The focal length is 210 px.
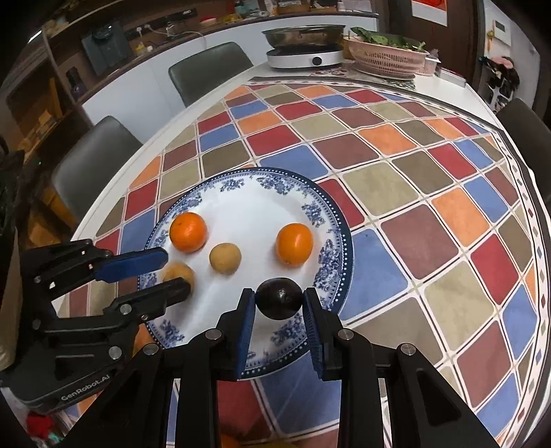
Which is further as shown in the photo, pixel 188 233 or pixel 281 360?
pixel 188 233

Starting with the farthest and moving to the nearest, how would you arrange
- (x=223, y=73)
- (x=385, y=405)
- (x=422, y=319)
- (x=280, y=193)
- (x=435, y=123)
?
1. (x=223, y=73)
2. (x=435, y=123)
3. (x=280, y=193)
4. (x=422, y=319)
5. (x=385, y=405)

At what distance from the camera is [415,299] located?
0.146 metres

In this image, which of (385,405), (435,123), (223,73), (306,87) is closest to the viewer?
(385,405)

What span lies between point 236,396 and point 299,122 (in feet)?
1.197

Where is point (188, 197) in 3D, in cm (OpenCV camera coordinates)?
(-11.0, -4.9, 24.0)

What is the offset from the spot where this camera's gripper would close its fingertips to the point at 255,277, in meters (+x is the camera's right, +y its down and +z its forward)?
(-0.021, -0.002, 0.052)

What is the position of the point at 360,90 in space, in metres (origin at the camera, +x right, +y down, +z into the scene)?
(0.178, -0.319, 0.356)

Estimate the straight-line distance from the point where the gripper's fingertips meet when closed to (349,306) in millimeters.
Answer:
65

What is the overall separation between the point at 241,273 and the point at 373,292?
0.374 ft

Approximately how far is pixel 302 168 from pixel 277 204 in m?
0.064

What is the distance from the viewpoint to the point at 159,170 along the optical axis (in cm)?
31.9

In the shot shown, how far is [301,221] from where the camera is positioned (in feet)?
0.653

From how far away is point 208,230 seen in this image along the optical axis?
217 millimetres

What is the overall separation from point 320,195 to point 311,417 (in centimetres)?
19.6

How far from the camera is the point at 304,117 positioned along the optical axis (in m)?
0.314

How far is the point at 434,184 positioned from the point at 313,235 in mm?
169

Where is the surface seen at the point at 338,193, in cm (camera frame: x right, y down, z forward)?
(6.3, -4.7, 21.7)

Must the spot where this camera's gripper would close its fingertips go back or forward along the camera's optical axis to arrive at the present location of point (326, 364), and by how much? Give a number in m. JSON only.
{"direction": "back", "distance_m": 0.067}

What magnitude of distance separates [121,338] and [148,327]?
0.104 meters

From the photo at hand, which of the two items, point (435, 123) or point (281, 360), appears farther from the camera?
point (435, 123)

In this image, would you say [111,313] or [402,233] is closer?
[111,313]

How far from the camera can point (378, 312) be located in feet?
0.489

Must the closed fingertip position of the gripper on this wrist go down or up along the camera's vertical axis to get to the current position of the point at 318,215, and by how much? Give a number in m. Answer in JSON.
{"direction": "up", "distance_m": 0.057}

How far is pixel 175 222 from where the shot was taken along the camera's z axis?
190 millimetres

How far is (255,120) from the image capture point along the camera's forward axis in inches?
13.35

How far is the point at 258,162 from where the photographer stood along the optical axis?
0.875 ft
